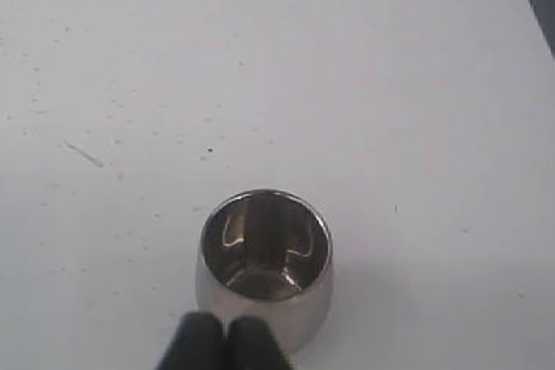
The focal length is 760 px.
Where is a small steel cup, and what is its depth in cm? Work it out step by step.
Location: (266, 249)
Opposite edges: (202, 233), (329, 291)
Apparent span = √((329 − 202)² + (291 − 233)²) = 140 px
True span ≈ 7.2 cm
Depth = focal length × true span / apparent span = 760 × 7.2 / 140 = 39.1 cm
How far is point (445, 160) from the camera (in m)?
0.510
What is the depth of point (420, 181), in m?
0.501
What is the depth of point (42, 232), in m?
0.481
